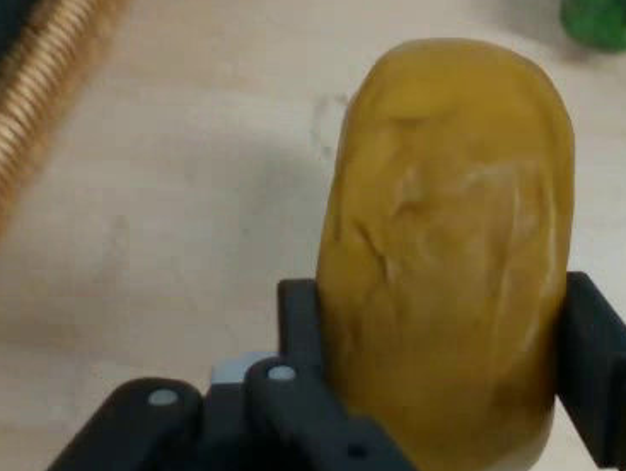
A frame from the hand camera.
distance the brownish-yellow potato at <452, 255> and the spot at pixel <398, 268>
(in millimetres)
9

Using depth, how far is the spot at pixel <485, 362> from the spot at pixel <60, 4> in millimetres?
179

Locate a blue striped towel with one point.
no blue striped towel in view

the depth at the spot at pixel <459, 306> in millimetres?
173

